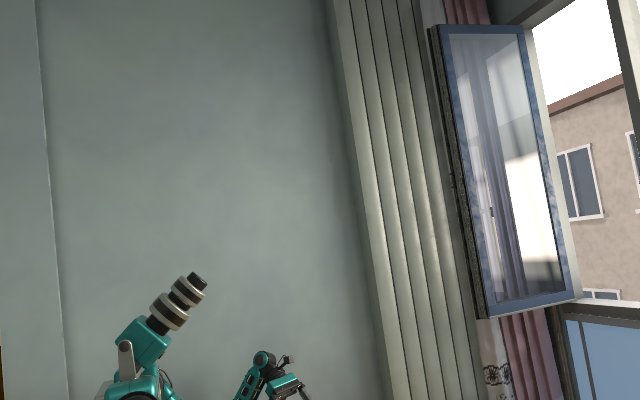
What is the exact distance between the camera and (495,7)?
6.898 feet

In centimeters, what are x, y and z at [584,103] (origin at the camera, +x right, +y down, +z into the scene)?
(548.2, -200.0, 993.1)

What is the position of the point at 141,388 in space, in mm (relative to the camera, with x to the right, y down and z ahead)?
(-426, 450, 1144)

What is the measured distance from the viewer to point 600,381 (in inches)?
70.35

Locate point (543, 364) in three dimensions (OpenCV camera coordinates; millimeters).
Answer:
(879, 647, 1885)

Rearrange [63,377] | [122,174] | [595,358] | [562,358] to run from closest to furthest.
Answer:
[63,377] → [122,174] → [595,358] → [562,358]

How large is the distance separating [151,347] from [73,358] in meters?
0.512

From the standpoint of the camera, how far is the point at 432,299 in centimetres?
185.7

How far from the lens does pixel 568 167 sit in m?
10.418

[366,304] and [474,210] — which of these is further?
[366,304]

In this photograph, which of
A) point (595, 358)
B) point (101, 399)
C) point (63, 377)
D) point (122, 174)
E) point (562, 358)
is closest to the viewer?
point (101, 399)

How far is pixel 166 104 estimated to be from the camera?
1764mm

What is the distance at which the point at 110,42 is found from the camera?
5.694 ft

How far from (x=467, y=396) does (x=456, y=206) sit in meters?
0.733

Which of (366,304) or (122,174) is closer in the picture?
(122,174)

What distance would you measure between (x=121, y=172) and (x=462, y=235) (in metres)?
1.257

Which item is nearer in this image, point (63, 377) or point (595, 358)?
point (63, 377)

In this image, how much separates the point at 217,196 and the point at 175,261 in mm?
277

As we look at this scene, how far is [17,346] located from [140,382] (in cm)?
61.8

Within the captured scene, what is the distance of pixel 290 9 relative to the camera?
77.35 inches

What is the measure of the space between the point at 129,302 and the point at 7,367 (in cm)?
39.1

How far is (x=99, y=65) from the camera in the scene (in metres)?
1.713

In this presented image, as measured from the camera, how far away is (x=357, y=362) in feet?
6.052
